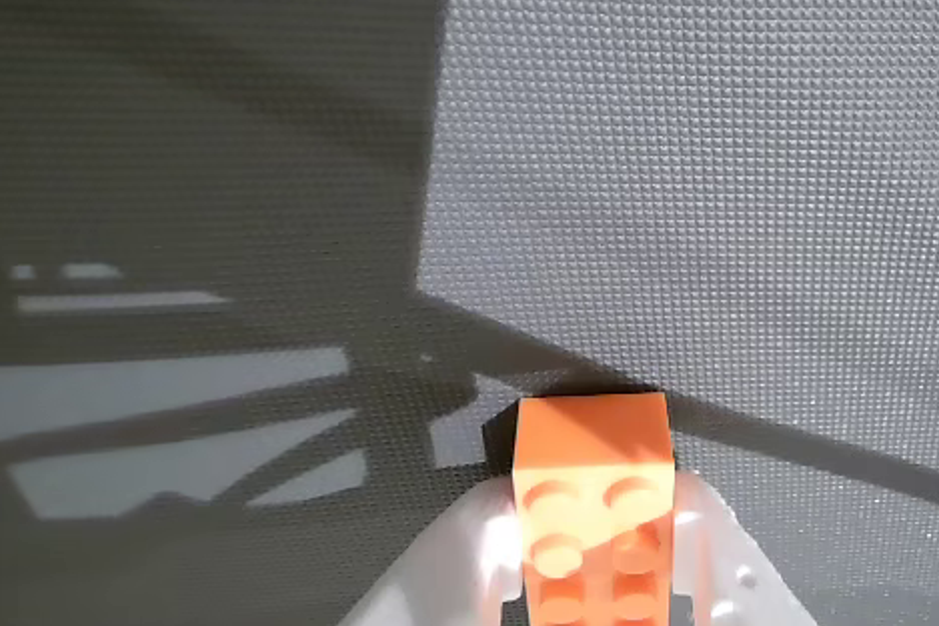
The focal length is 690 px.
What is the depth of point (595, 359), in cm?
9.4
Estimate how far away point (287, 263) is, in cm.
8.4
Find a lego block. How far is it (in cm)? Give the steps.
Location: (593, 477)
Endpoints: (523, 531), (671, 525)
Size in the image = √((671 - 523)² + (531 - 525)²) = 148 px
Physical size ≈ 2.0 cm
Distance from the camera = focal length · physical size / size in the image = 690 · 2.0 / 148 = 9.3 cm
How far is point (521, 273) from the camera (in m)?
0.087
